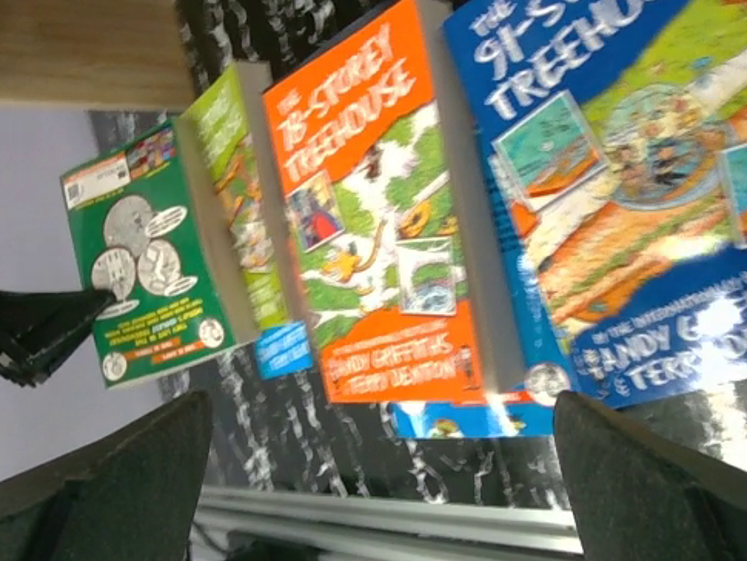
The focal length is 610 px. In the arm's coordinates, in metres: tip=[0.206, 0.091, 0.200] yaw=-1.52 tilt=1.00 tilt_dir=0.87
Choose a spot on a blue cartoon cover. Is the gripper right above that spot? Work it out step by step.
Blue cartoon cover: pixel (667, 108)
Going straight down, the gripper lands at: (666, 306)
Offset right in the picture ~ -0.009 m
Offset up in the picture ~ 0.078 m
Picture right, in the arm's axes = (cos(yaw), sin(yaw)) = (cos(-1.52), sin(-1.52)) = (0.051, -0.999)
Picture up, in the arm's axes = (-sin(yaw), cos(yaw)) = (0.999, 0.051)
Move = offset right * picture right + offset up * picture up = -0.009 * (0.051, -0.999) + 0.078 * (0.999, 0.051) = (0.077, 0.013) m
Target = tip + move = (0.206, 0.091) + (0.077, 0.013) = (0.283, 0.104) m
Length of the move = sqrt(0.077**2 + 0.013**2) = 0.078 m
Lined up (within 0.02 m)? 0.078 >= 0.02, so no
